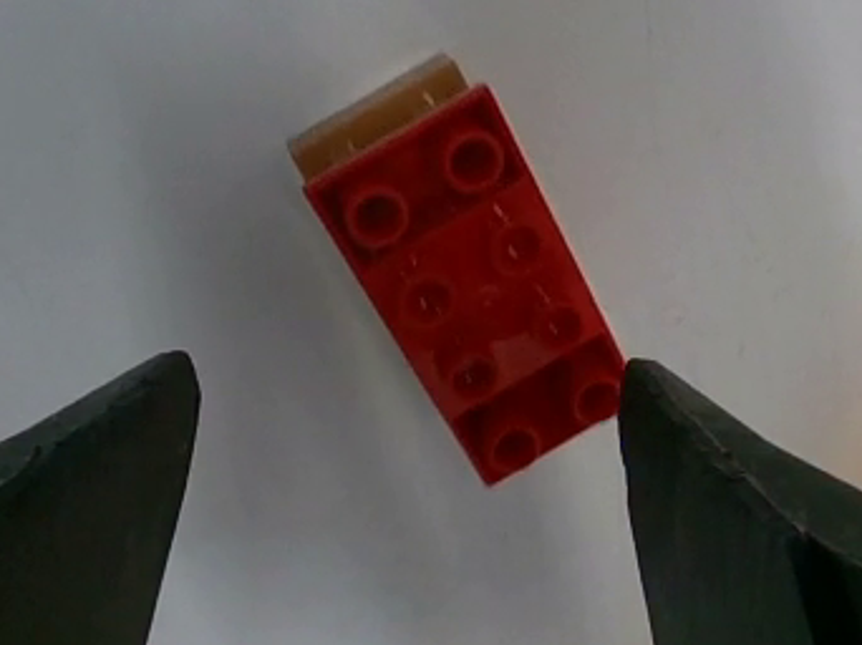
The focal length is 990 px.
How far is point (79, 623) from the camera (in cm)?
10.3
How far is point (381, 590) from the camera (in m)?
0.209
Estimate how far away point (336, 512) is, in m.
0.199
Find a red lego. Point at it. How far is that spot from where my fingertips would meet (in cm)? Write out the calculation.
Where the fingertips would meet: at (403, 377), depth ≈ 14.9 cm
Red lego: at (437, 215), depth ≈ 15.0 cm
Forward = object depth - fingertip depth = 15.0 - 14.9 = 0.1 cm
Right of the fingertips ≈ 0.5 cm
Down from the fingertips ≈ -2.4 cm
Straight-line distance = √(forward² + right² + down²) = √(0.1² + 0.5² + (-2.4)²) = 2.5 cm
